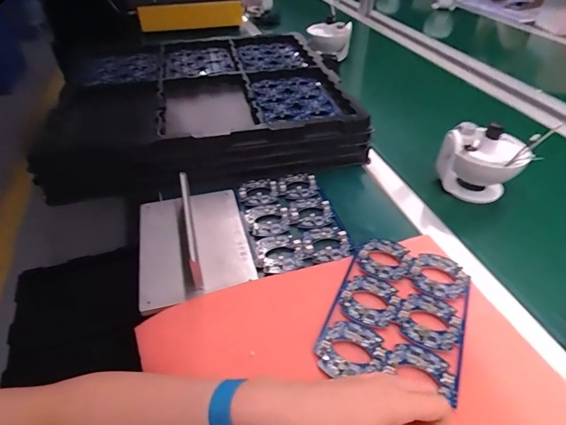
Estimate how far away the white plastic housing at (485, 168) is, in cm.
59.1
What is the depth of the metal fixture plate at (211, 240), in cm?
50.7
